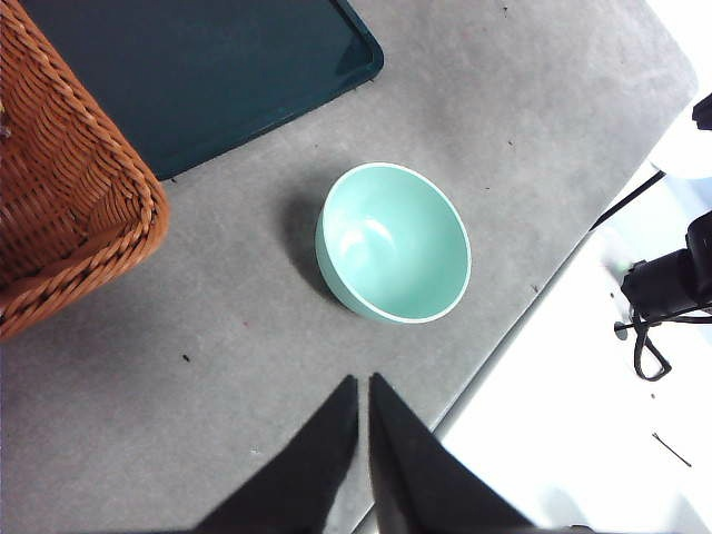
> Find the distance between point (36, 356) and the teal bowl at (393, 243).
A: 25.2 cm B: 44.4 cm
A: 25.2 cm
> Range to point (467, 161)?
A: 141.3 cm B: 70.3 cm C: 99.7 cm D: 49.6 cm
D: 49.6 cm
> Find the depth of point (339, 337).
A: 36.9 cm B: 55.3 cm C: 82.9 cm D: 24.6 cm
A: 36.9 cm
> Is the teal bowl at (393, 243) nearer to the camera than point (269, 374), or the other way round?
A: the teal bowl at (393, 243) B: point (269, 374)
B: point (269, 374)
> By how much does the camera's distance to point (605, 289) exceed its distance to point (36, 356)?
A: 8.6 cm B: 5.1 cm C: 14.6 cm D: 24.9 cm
D: 24.9 cm
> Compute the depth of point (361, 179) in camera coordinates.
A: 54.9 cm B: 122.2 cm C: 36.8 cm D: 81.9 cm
C: 36.8 cm
